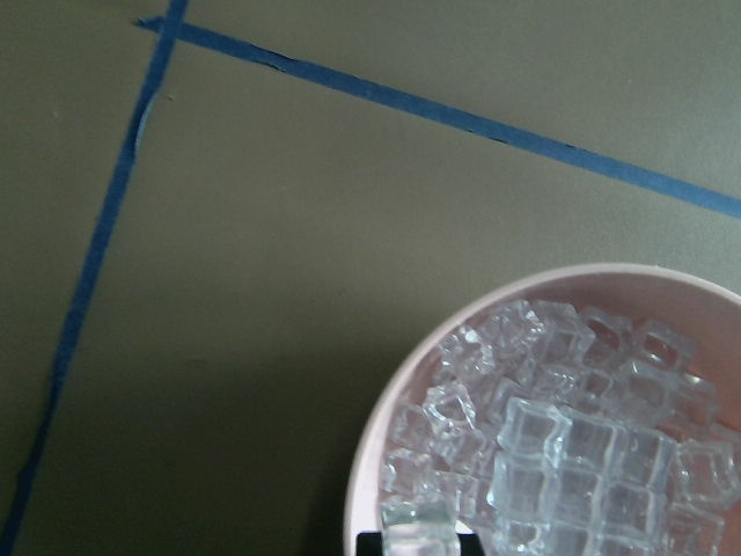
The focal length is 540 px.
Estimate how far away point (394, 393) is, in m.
0.201
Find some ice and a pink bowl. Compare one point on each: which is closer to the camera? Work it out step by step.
Ice: at (420, 526), depth ≈ 15.6 cm
Pink bowl: at (701, 309), depth ≈ 21.7 cm
Compare the depths: 15.6 < 21.7
Closer to the camera: ice
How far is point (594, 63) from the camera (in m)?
0.299
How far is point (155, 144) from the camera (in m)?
0.297
